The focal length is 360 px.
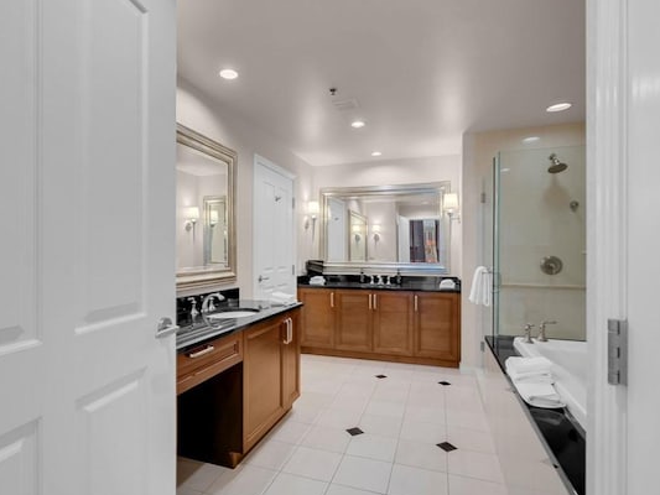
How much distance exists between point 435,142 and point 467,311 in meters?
1.84

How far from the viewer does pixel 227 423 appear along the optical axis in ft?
6.84

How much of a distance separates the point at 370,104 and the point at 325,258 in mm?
2433

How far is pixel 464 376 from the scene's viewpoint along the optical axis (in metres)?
3.73

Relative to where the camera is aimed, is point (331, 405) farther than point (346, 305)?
No

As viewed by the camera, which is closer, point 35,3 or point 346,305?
point 35,3

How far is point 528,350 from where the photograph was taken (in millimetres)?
2246

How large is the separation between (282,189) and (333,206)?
1137mm

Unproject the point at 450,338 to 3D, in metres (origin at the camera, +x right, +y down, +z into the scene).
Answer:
(1.29, 0.99, 3.96)

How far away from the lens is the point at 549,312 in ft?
10.2

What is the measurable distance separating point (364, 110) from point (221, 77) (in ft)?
3.98

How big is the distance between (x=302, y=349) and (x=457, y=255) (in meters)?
2.22

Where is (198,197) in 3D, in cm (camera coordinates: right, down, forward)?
(-100, -38, 270)

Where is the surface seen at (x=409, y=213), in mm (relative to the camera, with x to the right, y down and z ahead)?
(1000, -430, 4657)

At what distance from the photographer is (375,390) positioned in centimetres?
331

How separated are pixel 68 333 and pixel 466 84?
277 cm

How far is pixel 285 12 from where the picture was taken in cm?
184

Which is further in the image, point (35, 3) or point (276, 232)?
point (276, 232)

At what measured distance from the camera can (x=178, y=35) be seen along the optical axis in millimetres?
1982

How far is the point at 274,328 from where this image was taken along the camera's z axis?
8.11 ft

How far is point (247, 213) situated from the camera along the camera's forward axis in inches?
128

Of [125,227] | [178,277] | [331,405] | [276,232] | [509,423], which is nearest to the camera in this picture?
[125,227]

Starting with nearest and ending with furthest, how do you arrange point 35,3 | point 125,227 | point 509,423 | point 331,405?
point 35,3 → point 125,227 → point 509,423 → point 331,405
